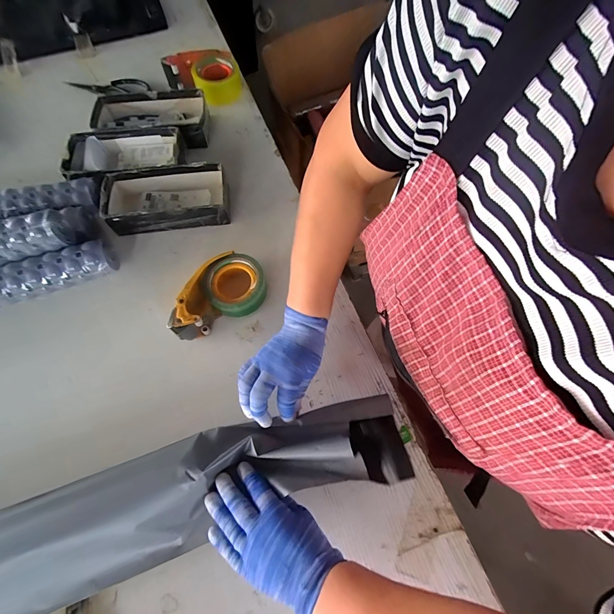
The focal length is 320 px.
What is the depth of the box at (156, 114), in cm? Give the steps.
Endpoints: (89, 120), (208, 120)
Actual size ≈ 25.5 cm
Size in pixels = 208 − 89 = 119 px
Distance from the camera = focal length × actual size ÷ size in pixels = 320 × 25.5 ÷ 119 = 68.6 cm
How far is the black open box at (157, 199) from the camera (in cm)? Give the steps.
Endpoints: (99, 206), (228, 192)
Actual size ≈ 24.7 cm
Size in pixels = √((228 − 99)² + (206 − 192)²) = 130 px
Distance from the camera = focal length × actual size ÷ size in pixels = 320 × 24.7 ÷ 130 = 60.8 cm
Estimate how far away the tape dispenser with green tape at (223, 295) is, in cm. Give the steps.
Endpoints: (166, 324), (265, 276)
Actual size ≈ 17.8 cm
Size in pixels = √((265 − 166)² + (324 − 276)²) = 110 px
Distance from the camera = focal length × actual size ÷ size in pixels = 320 × 17.8 ÷ 110 = 51.8 cm
